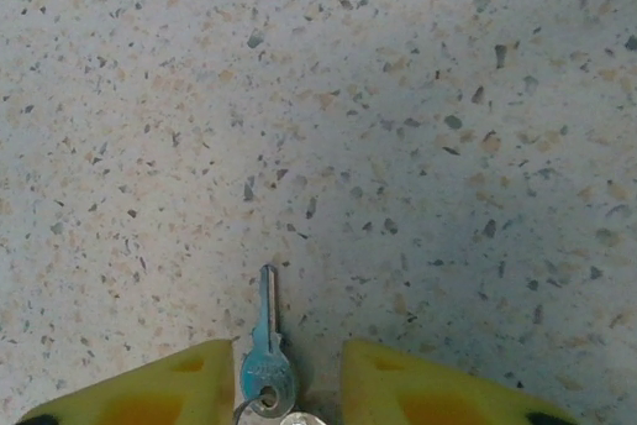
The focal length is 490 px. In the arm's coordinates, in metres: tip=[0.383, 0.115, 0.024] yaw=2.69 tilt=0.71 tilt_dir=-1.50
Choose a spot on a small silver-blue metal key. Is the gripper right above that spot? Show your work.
Small silver-blue metal key: pixel (266, 360)
Spot straight below the gripper: (311, 352)
Offset right in the picture ≈ -0.010 m
Offset up in the picture ≈ -0.003 m
Picture right, in the arm's axes = (cos(yaw), sin(yaw)) = (cos(2.69), sin(2.69)) = (-0.900, 0.436)
Picture up, in the arm's axes = (-sin(yaw), cos(yaw)) = (-0.436, -0.900)
Move = offset right × picture right + offset up × picture up = -0.010 × (-0.900, 0.436) + (-0.003) × (-0.436, -0.900) = (0.010, -0.002) m
New position = tip + move = (0.383, 0.115) + (0.010, -0.002) = (0.393, 0.113) m
Length of the move = √(0.010² + (-0.002)²) = 0.010 m
Lined up (within 0.02 m)? 0.010 < 0.02, so yes
